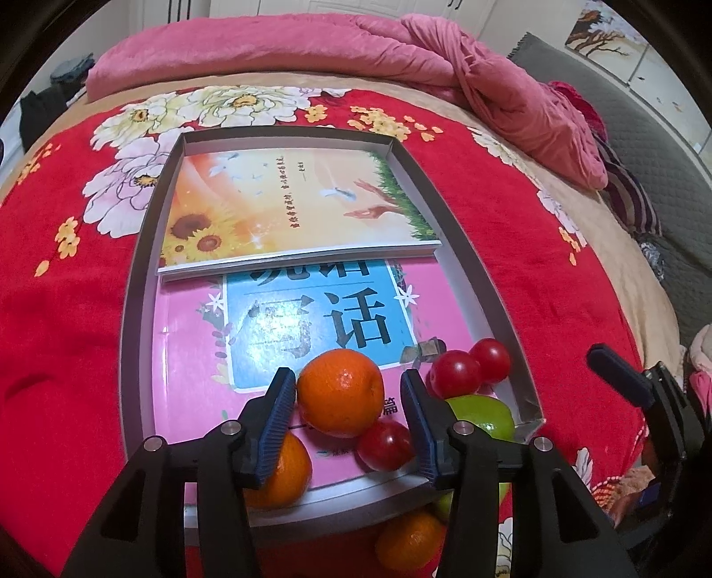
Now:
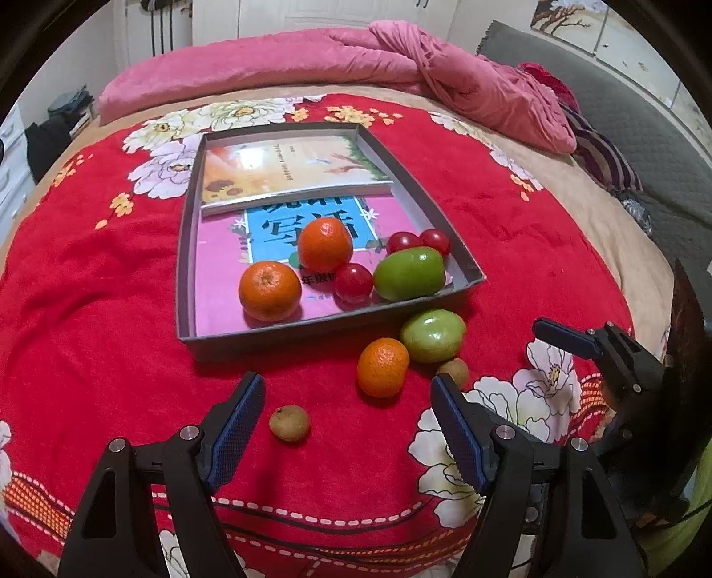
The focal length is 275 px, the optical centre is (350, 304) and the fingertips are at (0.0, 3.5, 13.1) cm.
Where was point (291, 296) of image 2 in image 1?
[297, 486]
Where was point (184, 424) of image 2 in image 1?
out of view
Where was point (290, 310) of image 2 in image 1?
[293, 503]
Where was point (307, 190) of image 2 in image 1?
[319, 253]
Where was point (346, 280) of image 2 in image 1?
[378, 453]
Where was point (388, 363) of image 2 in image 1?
[417, 545]
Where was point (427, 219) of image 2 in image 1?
[483, 312]
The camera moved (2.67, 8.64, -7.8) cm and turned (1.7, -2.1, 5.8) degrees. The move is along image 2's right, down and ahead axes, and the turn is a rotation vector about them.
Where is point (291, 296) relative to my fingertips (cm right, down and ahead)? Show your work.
Same point in image 1: (297, 486)
Lens distortion: too large to triangulate
Depth ≈ 16.9 cm
Right of the camera = (x - centre x) × depth / focal length = (291 - 350) × 16.9 / 275 = -3.6 cm
Down from the camera = (y - centre y) × depth / focal length = (296 - 304) × 16.9 / 275 = -0.5 cm
Offset = (right, down, depth) - fingertips = (-3.6, -0.5, 16.9) - (0.0, 3.5, 13.1) = (-3.6, -4.0, 3.8) cm
Between the fingers? no
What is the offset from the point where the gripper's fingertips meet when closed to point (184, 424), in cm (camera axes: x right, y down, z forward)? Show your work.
Same point in image 1: out of view, so can't triangulate
Depth ≈ 13.7 cm
Right of the camera ≈ -10.4 cm
Down from the camera ≈ 7.5 cm
Offset = (right, down, depth) - fingertips = (-10.4, 7.5, 13.7) - (0.0, 3.5, 13.1) = (-10.4, 4.0, 0.6) cm
Between the fingers? no
